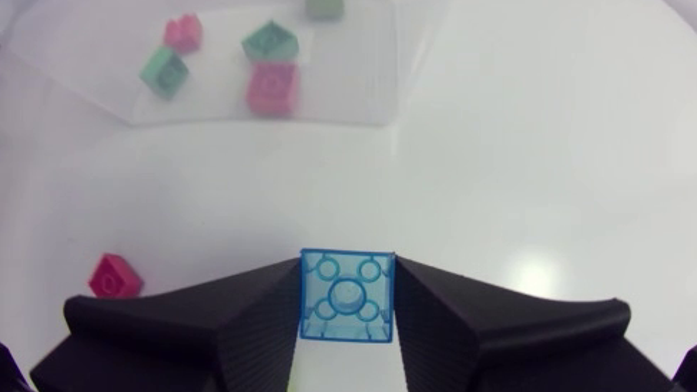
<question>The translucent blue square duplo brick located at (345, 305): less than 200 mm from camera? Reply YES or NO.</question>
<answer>YES</answer>
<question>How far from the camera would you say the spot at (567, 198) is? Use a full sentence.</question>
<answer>The distance between the lens and the spot at (567, 198) is 200 mm.</answer>
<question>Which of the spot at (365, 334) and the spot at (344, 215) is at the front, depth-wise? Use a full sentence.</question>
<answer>Between the spot at (365, 334) and the spot at (344, 215), the one more in the foreground is the spot at (365, 334).</answer>
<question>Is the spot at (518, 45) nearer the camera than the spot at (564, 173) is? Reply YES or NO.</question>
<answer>NO</answer>
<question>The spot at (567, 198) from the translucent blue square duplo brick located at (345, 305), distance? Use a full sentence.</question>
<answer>The estimated distance from the translucent blue square duplo brick located at (345, 305) to the spot at (567, 198) is 192 mm.</answer>
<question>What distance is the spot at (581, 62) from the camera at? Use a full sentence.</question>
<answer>The camera is separated from the spot at (581, 62) by 232 mm.</answer>
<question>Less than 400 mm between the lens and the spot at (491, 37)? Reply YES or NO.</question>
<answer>YES</answer>
